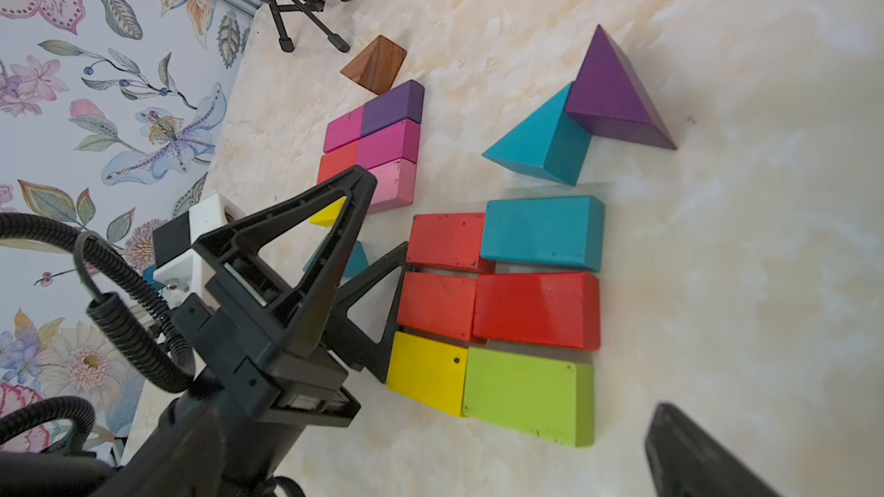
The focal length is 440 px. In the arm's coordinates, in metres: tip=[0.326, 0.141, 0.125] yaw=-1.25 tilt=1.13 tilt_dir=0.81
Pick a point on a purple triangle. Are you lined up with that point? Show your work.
Purple triangle: at (610, 106)
Where the gripper would land if it went straight down: (648, 431)
Gap right in the picture ~ 0.020 m (measured parallel to the ground, though from here the point appears left of the landing spot)
Gap up in the picture ~ 0.115 m
Picture right, in the arm's axes = (cos(yaw), sin(yaw)) = (cos(-1.25), sin(-1.25)) = (0.315, -0.949)
Picture up, in the arm's axes = (-sin(yaw), cos(yaw)) = (0.949, 0.315)
Move = gap right * picture right + gap up * picture up = 0.020 * (0.315, -0.949) + 0.115 * (0.949, 0.315) = (0.115, 0.017) m
New position = tip + move = (0.326, 0.141) + (0.115, 0.017) = (0.441, 0.158) m
Distance to move = sqrt(0.115**2 + 0.017**2) = 0.116 m
Lined up (within 0.02 m)? 0.116 >= 0.02, so no
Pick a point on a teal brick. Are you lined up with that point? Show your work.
Teal brick: at (549, 230)
Where the gripper would land if it went straight down: (648, 431)
Gap right in the picture ~ -0.023 m
Gap up in the picture ~ 0.078 m
Picture right, in the arm's axes = (cos(yaw), sin(yaw)) = (cos(-1.25), sin(-1.25)) = (0.315, -0.949)
Picture up, in the arm's axes = (-sin(yaw), cos(yaw)) = (0.949, 0.315)
Move = gap right * picture right + gap up * picture up = -0.023 * (0.315, -0.949) + 0.078 * (0.949, 0.315) = (0.067, 0.046) m
New position = tip + move = (0.326, 0.141) + (0.067, 0.046) = (0.393, 0.187) m
Distance to move = sqrt(0.067**2 + 0.046**2) = 0.081 m
Lined up (within 0.02 m)? 0.081 >= 0.02, so no
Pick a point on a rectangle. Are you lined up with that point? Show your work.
Rectangle: at (532, 395)
Where the gripper would land if it went straight down: (648, 431)
Gap right in the picture ~ -0.041 m
Gap up in the picture ~ 0.012 m
Picture right, in the arm's axes = (cos(yaw), sin(yaw)) = (cos(-1.25), sin(-1.25)) = (0.315, -0.949)
Picture up, in the arm's axes = (-sin(yaw), cos(yaw)) = (0.949, 0.315)
Move = gap right * picture right + gap up * picture up = -0.041 * (0.315, -0.949) + 0.012 * (0.949, 0.315) = (-0.002, 0.043) m
New position = tip + move = (0.326, 0.141) + (-0.002, 0.043) = (0.324, 0.184) m
Distance to move = sqrt((-0.002)**2 + 0.043**2) = 0.043 m
Lined up (within 0.02 m)? 0.043 >= 0.02, so no
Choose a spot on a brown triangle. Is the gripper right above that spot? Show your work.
Brown triangle: at (371, 70)
Where the gripper would land if it went straight down: (648, 431)
Gap right in the picture ~ -0.161 m
Gap up in the picture ~ 0.242 m
Picture right, in the arm's axes = (cos(yaw), sin(yaw)) = (cos(-1.25), sin(-1.25)) = (0.315, -0.949)
Picture up, in the arm's axes = (-sin(yaw), cos(yaw)) = (0.949, 0.315)
Move = gap right * picture right + gap up * picture up = -0.161 * (0.315, -0.949) + 0.242 * (0.949, 0.315) = (0.179, 0.229) m
New position = tip + move = (0.326, 0.141) + (0.179, 0.229) = (0.505, 0.370) m
Distance to move = sqrt(0.179**2 + 0.229**2) = 0.291 m
Lined up (within 0.02 m)? 0.291 >= 0.02, so no
